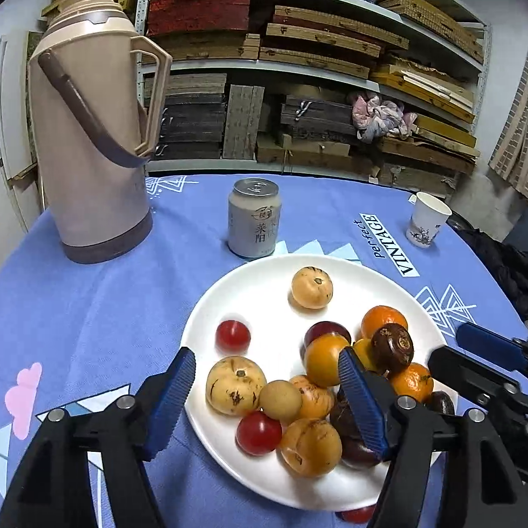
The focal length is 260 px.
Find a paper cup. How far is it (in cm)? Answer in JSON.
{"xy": [426, 219], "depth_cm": 37.0}
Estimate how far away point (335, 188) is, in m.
0.526
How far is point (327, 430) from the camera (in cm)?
14.2
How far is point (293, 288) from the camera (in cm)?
26.1
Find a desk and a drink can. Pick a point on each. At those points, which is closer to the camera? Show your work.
Desk: at (97, 301), depth ~ 25.5 cm
Drink can: at (253, 219), depth ~ 29.0 cm
Depths: 25.5 < 29.0
Closer: desk
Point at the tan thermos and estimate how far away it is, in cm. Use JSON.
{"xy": [91, 136], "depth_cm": 19.0}
